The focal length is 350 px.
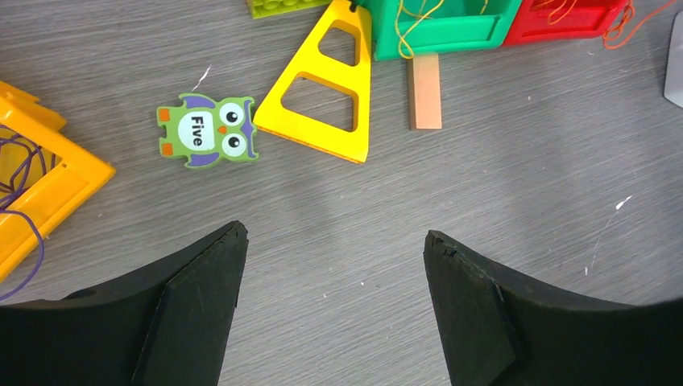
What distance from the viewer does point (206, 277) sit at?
0.105 meters

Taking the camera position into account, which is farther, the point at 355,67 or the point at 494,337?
the point at 355,67

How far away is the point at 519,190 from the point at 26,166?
16.23 inches

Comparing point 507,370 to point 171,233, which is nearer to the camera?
point 507,370

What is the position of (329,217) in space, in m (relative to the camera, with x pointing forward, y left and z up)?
(0.298, 0.010, -0.020)

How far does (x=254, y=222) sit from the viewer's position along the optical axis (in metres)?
0.282

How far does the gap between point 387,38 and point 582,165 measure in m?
0.260

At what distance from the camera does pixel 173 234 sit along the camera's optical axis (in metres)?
0.267

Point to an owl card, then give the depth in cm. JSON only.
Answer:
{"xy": [208, 130], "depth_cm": 25.6}

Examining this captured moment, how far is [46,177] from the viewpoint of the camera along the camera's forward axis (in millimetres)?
208

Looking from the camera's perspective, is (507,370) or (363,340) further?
(363,340)

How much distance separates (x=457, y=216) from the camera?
1.081ft

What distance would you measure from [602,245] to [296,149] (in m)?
0.344

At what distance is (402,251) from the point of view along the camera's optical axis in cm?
31.5

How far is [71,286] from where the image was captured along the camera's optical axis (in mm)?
250

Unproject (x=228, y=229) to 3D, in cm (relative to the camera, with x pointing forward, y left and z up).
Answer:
(13.3, 4.3, -1.4)

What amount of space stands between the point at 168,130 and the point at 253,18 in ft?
0.376

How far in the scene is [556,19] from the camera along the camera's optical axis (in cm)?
30.8
